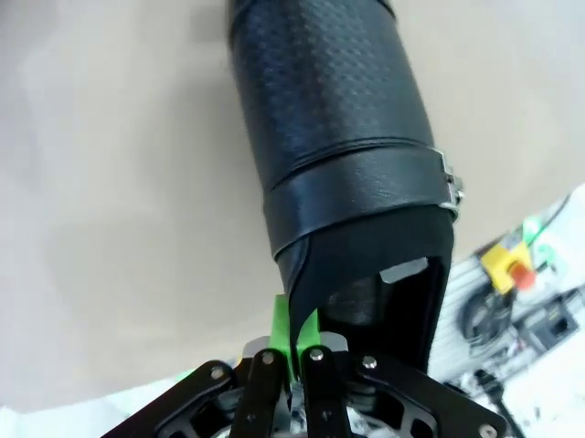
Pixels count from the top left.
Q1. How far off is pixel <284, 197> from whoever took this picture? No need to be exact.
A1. Approximately 4 in

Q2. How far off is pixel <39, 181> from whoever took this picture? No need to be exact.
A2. Approximately 8 in

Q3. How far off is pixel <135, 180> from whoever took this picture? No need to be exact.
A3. Approximately 8 in

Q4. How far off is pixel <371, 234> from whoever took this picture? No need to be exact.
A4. Approximately 4 in

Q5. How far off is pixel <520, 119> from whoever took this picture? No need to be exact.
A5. Approximately 9 in

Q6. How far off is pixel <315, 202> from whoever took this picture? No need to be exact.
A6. Approximately 4 in

